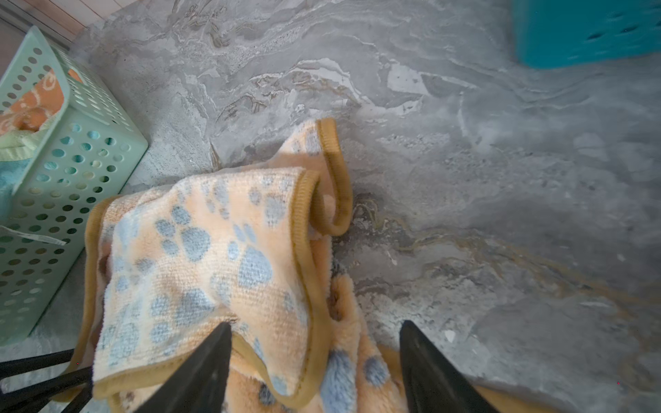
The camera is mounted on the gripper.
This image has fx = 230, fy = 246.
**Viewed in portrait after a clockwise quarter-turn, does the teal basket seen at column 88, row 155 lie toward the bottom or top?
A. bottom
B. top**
B

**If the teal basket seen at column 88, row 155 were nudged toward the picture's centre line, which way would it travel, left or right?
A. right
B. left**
A

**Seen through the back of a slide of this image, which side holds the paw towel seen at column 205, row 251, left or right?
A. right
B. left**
A

